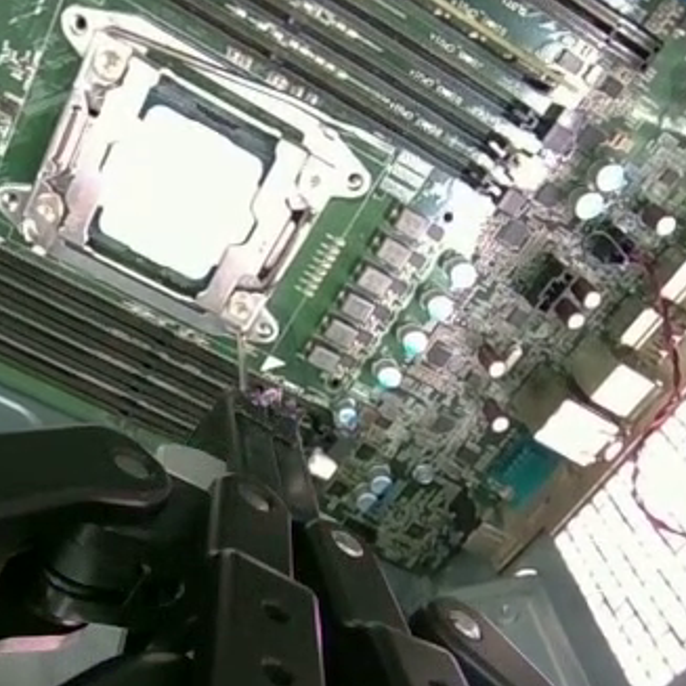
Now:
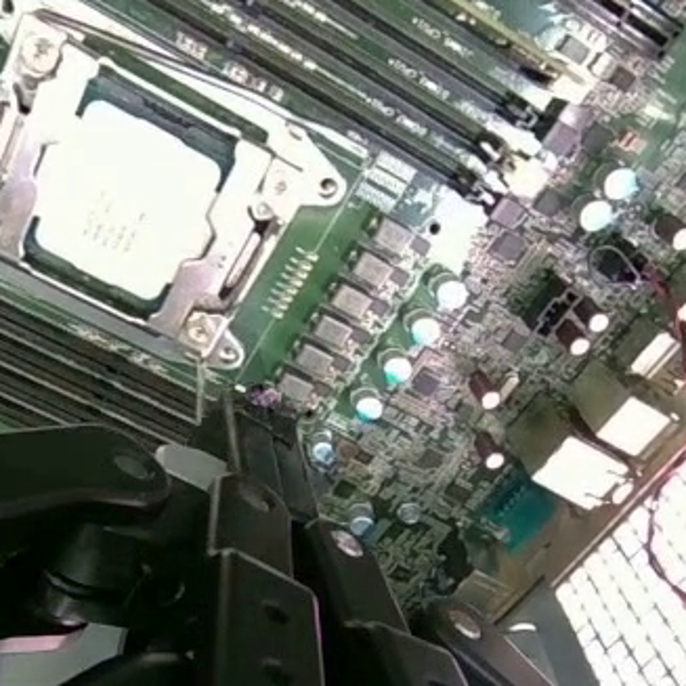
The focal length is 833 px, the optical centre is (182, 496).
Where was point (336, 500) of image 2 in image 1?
[358, 462]
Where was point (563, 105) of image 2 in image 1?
[560, 110]
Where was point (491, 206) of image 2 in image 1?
[498, 197]
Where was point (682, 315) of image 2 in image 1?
[665, 293]
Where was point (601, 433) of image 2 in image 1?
[594, 396]
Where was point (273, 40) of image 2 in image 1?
[311, 54]
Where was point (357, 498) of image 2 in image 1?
[377, 460]
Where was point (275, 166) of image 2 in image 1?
[310, 163]
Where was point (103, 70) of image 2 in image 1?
[163, 79]
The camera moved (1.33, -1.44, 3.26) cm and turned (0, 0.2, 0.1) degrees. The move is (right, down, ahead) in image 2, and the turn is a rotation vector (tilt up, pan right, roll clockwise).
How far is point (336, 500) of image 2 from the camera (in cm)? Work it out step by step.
Match in image 1: (358, 462)
Lens distortion: small
Corrected for the turn = (358, 462) rotated by (0, -0.2, -0.1) degrees = (355, 462)
Disparity in y = 462 − 500 = -38 px
Pixels from centre = 462 − 496 = -34 px
Depth = (focal length × move down − pixels from centre × move ahead) / disparity = (833 × (-1.44) − (-34) × 3.26) / (-38) = (-1199.52 − (-110.84)) / (-38) = -1088.68 / (-38) = 28.6 cm
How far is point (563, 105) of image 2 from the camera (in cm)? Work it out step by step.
Match in image 1: (560, 110)
Lens distortion: small
Corrected for the turn = (560, 110) rotated by (0, -0.2, -0.1) degrees = (556, 110)
Disparity in x = 556 − 563 = -7 px, too small to triangulate
Depth by eye ≈ 20.8 cm
